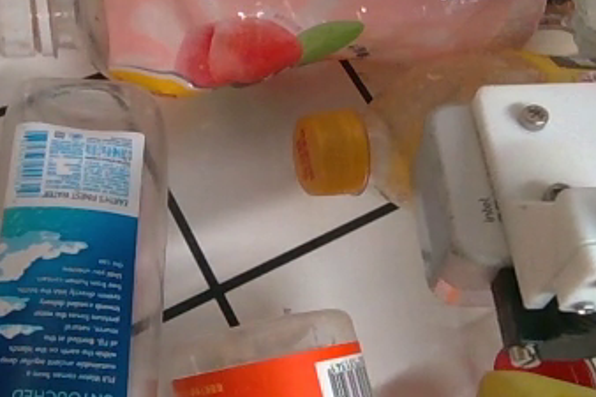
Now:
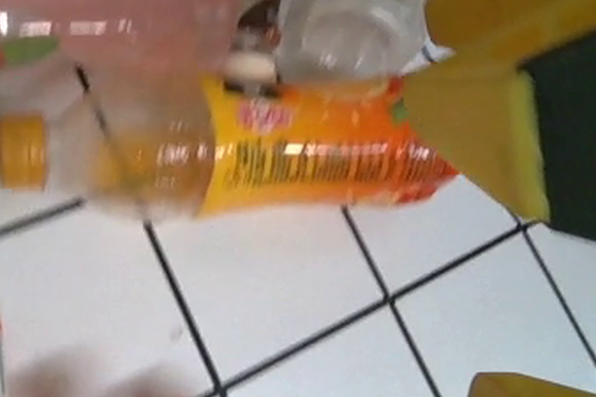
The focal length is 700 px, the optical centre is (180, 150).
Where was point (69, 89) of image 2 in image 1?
[346, 90]
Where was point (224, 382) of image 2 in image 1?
out of view
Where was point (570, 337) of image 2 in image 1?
out of view
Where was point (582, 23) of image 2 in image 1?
out of view
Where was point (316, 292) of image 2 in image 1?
out of view
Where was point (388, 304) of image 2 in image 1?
out of view
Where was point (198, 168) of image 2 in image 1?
hidden
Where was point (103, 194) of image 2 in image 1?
[424, 195]
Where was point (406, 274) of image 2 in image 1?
out of view
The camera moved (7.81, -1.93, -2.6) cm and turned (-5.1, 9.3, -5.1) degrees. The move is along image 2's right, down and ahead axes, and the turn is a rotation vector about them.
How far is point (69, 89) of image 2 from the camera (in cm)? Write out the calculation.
Same point in image 1: (346, 90)
Lens distortion: small
With the camera's turn undone = (346, 90) rotated by (5.1, -9.3, 5.1) degrees = (238, 39)
Shift in x = 238 - 69 = 169 px
Pixels from centre = 238 - 180 = 58 px
Depth = (focal length * move right - pixels from centre * move ahead) / shift = (700 * 7.81 - 58 * (-2.6)) / 169 = (5467 - (-150.8)) / 169 = 5617.8 / 169 = 33.2 cm
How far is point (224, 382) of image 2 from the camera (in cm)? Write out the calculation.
Same point in image 1: out of view, so can't triangulate
Depth by eye: about 30.8 cm
